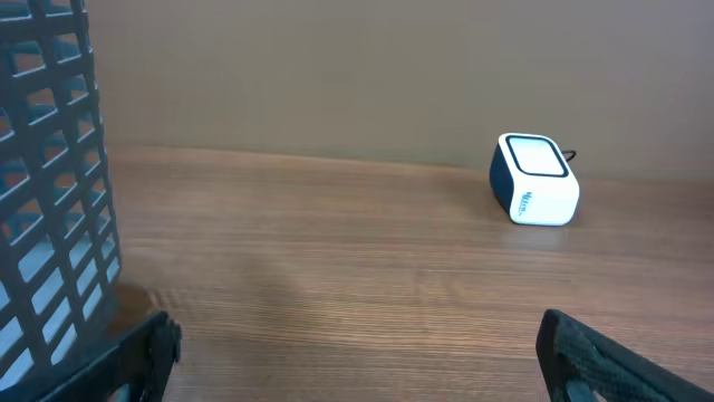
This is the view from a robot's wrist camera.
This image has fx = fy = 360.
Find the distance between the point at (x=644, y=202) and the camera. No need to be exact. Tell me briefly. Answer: Maybe 0.57 m.
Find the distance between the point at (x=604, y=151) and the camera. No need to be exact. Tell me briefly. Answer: Maybe 0.63 m.
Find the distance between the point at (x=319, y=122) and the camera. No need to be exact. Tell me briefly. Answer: Maybe 0.61 m.
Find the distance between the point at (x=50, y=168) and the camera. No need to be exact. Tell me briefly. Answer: Maybe 0.19 m.
